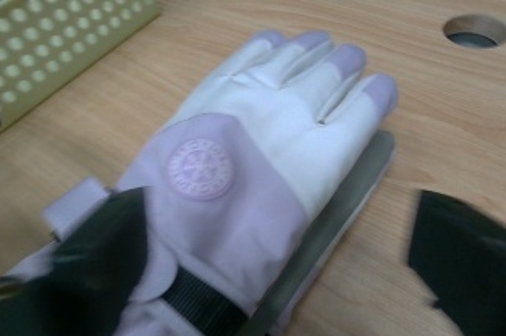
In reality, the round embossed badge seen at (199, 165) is 2.7 cm wide.
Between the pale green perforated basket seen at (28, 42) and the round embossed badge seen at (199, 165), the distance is 22.7 cm.
